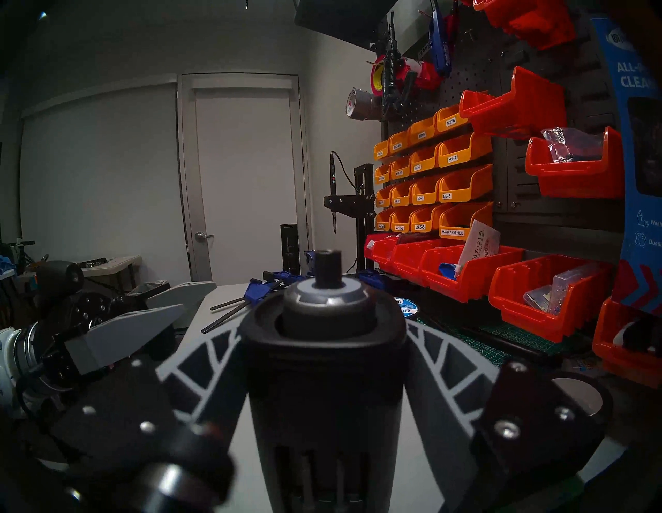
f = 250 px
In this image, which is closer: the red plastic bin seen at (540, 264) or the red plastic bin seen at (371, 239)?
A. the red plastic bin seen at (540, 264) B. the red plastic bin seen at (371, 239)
A

